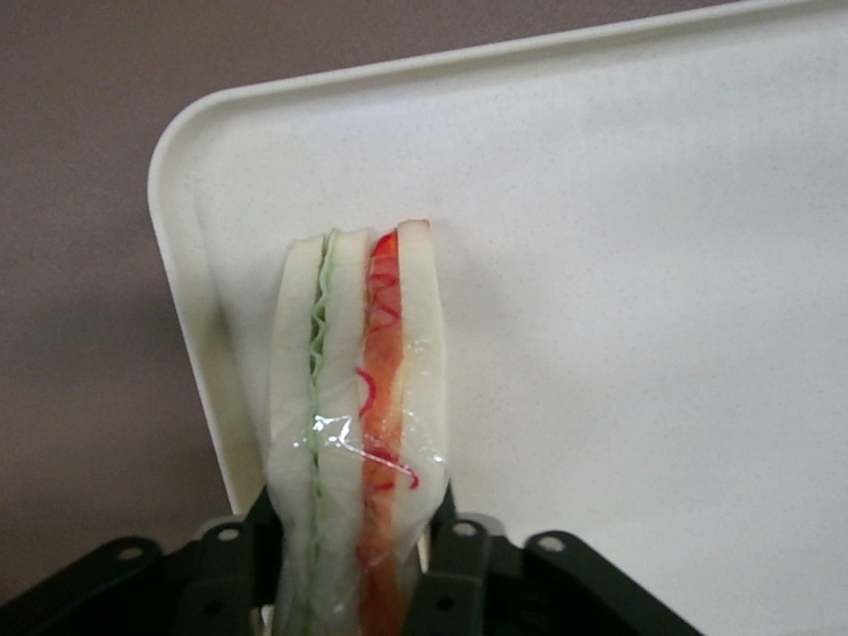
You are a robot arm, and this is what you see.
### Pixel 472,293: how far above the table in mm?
0

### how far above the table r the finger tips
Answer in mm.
38

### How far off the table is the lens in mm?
187

